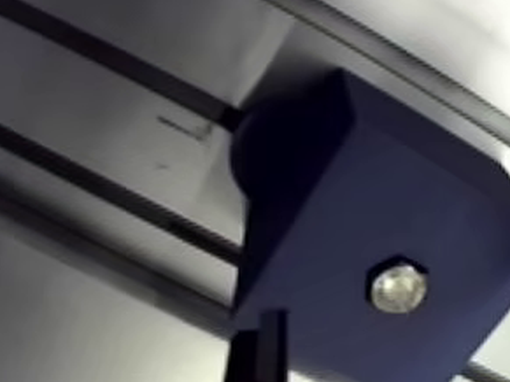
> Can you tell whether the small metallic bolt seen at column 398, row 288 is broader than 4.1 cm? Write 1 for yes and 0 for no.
0
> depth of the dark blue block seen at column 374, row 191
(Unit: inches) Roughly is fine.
Looking through the camera, the dark blue block seen at column 374, row 191 is about 7 in away.
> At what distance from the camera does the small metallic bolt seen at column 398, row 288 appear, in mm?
Along the camera's viewing axis, the small metallic bolt seen at column 398, row 288 is 197 mm out.
